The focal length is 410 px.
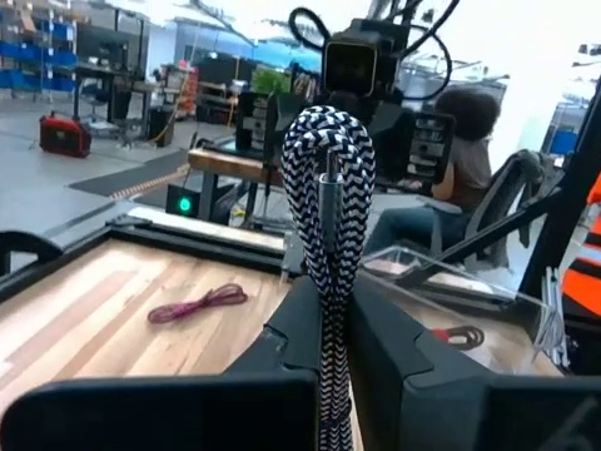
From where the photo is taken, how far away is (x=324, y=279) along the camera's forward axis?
3.71 inches

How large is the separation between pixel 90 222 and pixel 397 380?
329.5cm

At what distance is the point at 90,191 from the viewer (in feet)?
11.927

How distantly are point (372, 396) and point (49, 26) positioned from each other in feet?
19.888

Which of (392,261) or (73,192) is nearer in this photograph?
(392,261)

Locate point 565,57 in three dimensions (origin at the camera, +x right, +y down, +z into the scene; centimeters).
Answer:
(276.5, -175.9, 416.6)

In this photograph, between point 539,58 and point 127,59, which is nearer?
point 539,58

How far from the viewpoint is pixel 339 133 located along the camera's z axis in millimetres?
91

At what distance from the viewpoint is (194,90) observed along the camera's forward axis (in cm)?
508.6

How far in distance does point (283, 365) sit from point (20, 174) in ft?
14.674

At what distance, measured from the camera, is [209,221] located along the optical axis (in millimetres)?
1925

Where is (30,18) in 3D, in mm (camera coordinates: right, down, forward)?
(-3152, -2420, 4742)

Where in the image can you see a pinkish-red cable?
(199, 302)

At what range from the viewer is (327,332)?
0.092 metres

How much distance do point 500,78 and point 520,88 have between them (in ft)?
0.805

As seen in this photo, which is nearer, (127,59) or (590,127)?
(590,127)

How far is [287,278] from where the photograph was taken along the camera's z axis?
68.5cm

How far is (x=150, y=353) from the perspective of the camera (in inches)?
17.59

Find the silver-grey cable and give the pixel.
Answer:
[328, 163]
